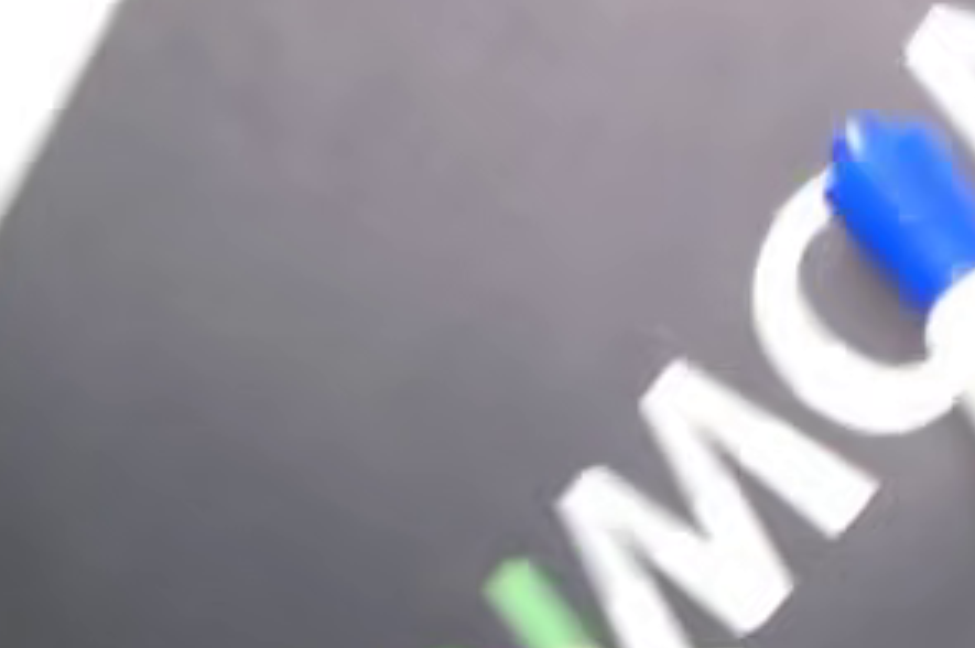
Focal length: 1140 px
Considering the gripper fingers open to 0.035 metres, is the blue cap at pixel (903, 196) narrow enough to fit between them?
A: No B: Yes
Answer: B
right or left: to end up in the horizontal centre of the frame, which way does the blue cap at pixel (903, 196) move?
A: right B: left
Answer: B
